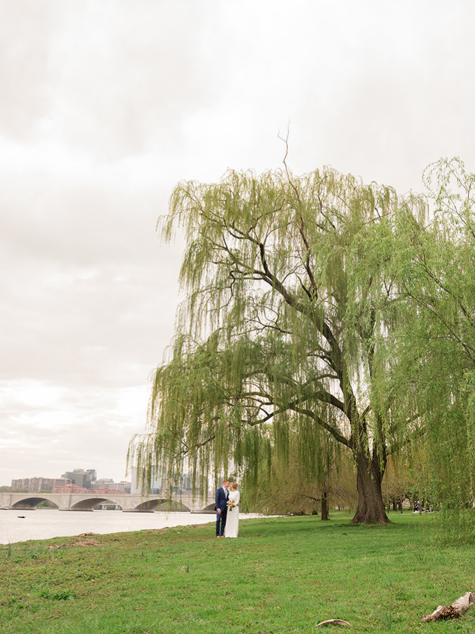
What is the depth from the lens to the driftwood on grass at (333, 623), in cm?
539.8
